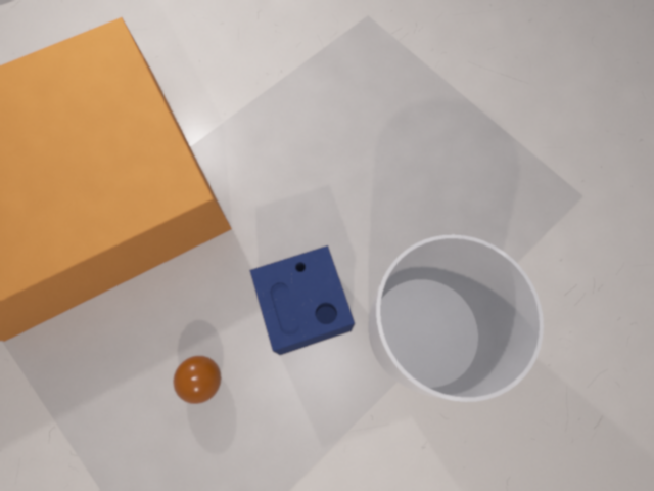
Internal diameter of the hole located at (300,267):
9 mm
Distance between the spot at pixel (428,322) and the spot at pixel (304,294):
132 mm
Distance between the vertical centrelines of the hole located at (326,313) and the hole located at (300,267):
47 mm
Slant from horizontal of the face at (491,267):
89 degrees
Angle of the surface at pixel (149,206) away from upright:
90 degrees
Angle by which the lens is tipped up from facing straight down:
18 degrees
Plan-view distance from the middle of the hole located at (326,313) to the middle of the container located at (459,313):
97 mm
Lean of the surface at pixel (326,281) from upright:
90 degrees
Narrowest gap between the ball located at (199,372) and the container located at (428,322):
140 mm
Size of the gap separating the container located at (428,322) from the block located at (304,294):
12 mm
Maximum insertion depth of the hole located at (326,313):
19 mm
